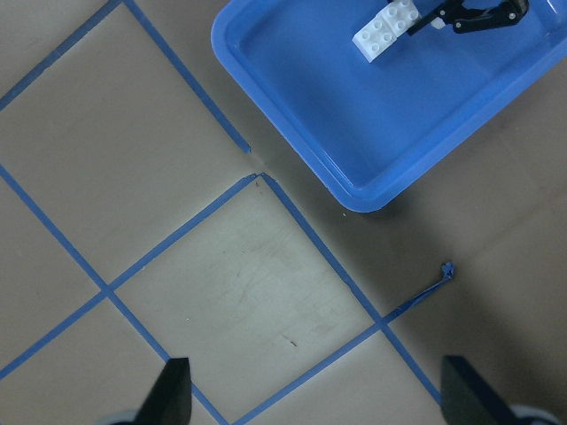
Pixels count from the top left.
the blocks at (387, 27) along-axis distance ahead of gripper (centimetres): 28.9
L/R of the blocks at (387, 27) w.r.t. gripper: right
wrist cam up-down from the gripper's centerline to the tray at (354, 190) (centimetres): up 5.1
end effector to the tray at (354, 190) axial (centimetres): 31.3
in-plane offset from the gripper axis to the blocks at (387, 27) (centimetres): right 9.3 and up 22.2
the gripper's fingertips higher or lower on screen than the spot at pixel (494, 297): lower
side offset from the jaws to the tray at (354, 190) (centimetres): right 6.6
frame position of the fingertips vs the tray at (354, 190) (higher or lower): lower
